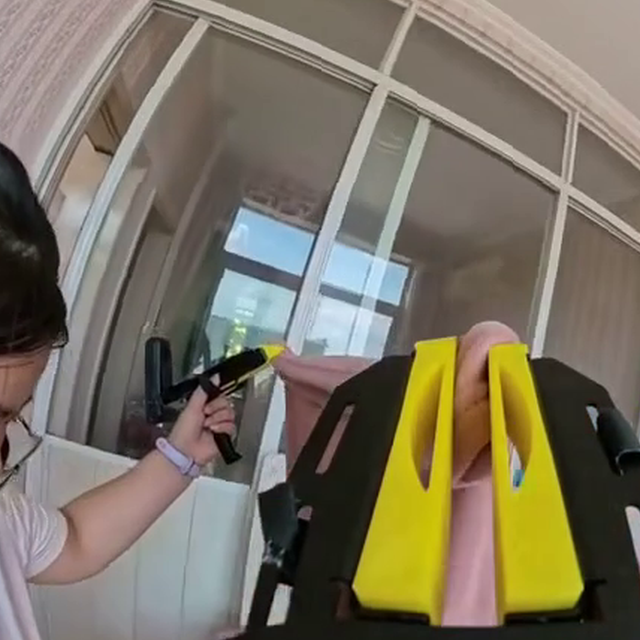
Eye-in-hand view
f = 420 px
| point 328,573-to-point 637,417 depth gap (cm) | 160.2 |
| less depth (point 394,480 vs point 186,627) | point 394,480 |
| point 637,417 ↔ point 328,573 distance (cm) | 229.9 |
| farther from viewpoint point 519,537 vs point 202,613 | point 202,613 |
